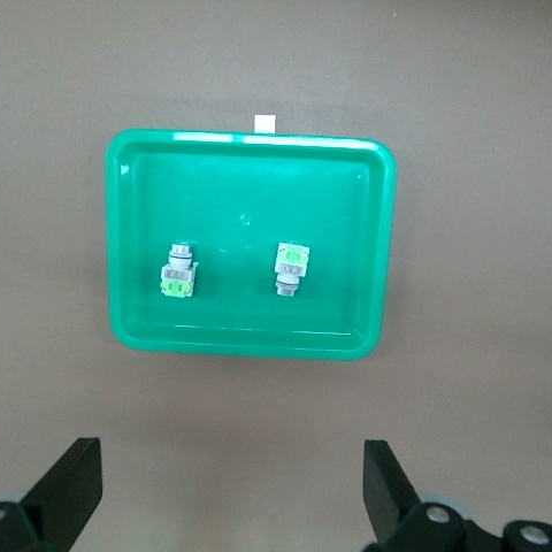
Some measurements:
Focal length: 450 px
Prompt: Report x, y, z in mm for the small white tag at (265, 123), relative to the camera, with axes x forward, y left, z up.
Response: [524, -3, 185]

